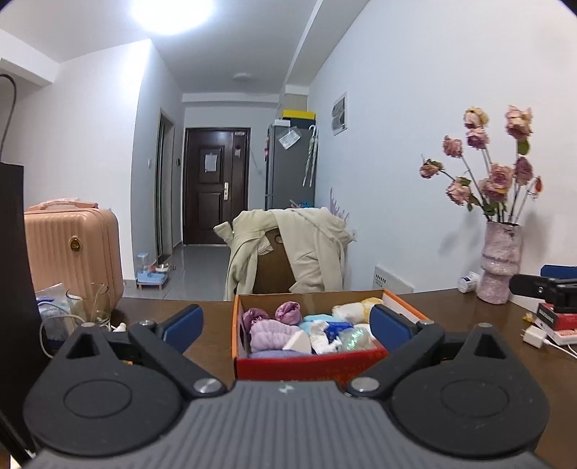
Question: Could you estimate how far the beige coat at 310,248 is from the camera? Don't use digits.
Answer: one hundred eighteen centimetres

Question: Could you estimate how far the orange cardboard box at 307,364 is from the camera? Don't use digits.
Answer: thirty-two centimetres

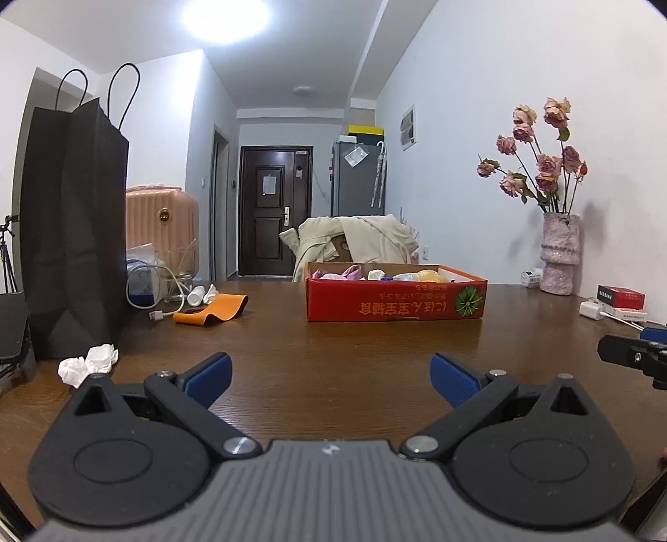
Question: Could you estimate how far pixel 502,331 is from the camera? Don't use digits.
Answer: forty-six centimetres

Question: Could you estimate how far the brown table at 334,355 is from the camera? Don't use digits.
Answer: thirty-eight centimetres

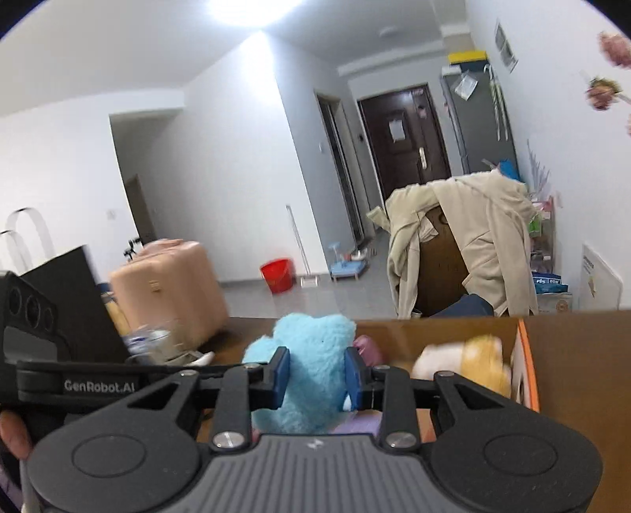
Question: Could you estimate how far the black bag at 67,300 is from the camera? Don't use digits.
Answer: thirty-eight centimetres

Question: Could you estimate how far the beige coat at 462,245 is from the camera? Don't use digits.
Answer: eighty-seven centimetres

